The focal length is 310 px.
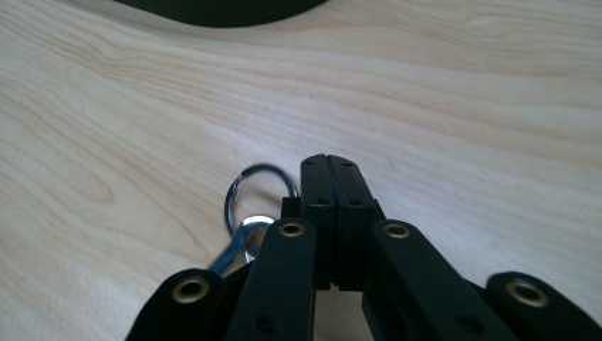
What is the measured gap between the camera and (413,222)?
0.107 meters

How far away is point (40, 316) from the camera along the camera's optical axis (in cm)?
10.2

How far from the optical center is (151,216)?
115mm

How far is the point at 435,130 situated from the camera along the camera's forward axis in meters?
0.123

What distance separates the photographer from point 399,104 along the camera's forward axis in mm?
130

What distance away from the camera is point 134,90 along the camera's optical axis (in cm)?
14.6

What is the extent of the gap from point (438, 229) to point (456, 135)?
40mm

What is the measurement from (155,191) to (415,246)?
9.8cm

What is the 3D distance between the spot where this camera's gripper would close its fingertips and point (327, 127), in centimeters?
2.9

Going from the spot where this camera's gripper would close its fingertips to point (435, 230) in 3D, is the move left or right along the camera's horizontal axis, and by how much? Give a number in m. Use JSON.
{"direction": "right", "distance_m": 0.037}

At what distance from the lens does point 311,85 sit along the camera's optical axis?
5.44 inches

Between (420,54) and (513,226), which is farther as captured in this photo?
(420,54)

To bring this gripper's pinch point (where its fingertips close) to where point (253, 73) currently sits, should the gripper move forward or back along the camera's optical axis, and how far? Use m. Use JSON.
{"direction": "forward", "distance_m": 0.032}

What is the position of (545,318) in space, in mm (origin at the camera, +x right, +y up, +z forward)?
(40, -24, 50)

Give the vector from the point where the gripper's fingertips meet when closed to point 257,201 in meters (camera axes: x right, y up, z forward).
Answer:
(-0.025, -0.005, 0.003)

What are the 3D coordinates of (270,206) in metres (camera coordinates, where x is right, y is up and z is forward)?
(-0.011, -0.013, 0.113)

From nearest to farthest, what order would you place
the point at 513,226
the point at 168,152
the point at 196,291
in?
the point at 196,291, the point at 513,226, the point at 168,152

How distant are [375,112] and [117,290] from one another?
0.116 metres

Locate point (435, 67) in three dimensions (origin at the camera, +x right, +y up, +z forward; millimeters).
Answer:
(60, 46, 138)

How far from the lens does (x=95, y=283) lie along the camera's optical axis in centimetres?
10.5

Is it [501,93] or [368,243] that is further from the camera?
[501,93]

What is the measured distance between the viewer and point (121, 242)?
0.111 metres

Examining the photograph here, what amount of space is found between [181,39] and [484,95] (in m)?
0.148

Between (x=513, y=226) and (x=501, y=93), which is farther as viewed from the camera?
(x=501, y=93)

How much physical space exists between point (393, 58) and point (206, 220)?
0.355 ft

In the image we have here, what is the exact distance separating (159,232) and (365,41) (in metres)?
0.124

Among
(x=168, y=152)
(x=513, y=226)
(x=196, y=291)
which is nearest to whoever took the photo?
(x=196, y=291)
